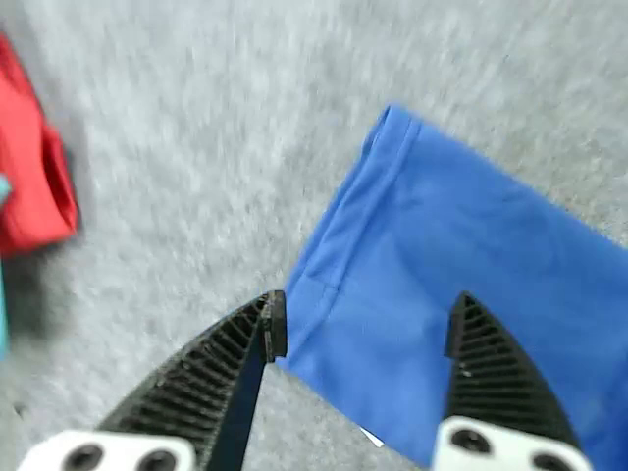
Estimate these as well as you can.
* **nearer item, the shirt at x=471, y=276 vs pixel x=505, y=411:** Pixel x=505, y=411.
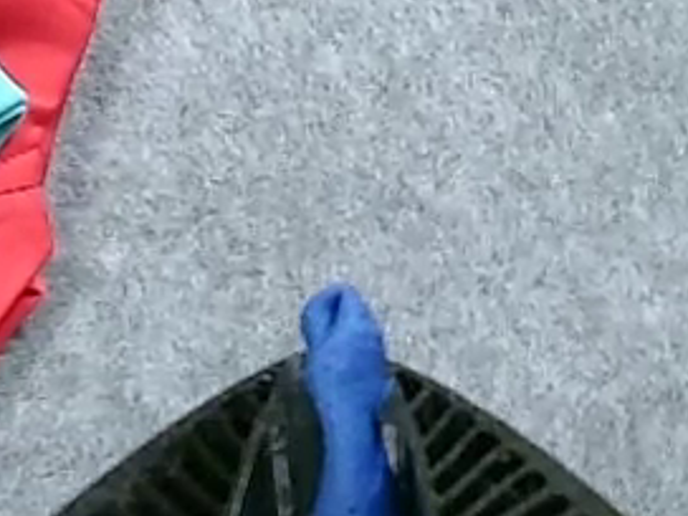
* **nearer item, pixel x=282, y=297 vs pixel x=1, y=239:** Pixel x=1, y=239.
